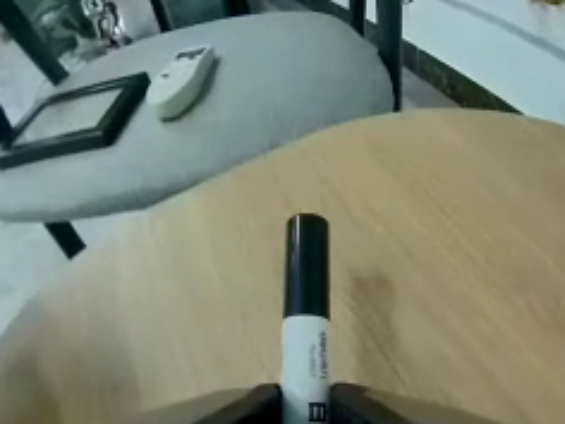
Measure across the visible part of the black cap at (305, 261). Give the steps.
Actual size ~ 3.5 cm
Edge pixels: (305, 214), (305, 315)
Size in pixels = 315 - 214 = 101 px
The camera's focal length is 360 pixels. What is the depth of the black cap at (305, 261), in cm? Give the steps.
Distance from the camera = focal length * actual size / size in pixels = 360 * 3.5 / 101 = 12.5 cm
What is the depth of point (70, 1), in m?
0.442
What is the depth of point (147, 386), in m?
0.151
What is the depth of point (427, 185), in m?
0.208
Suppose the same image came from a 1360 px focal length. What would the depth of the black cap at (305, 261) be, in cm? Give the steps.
Distance from the camera = focal length * actual size / size in pixels = 1360 * 3.5 / 101 = 47.1 cm
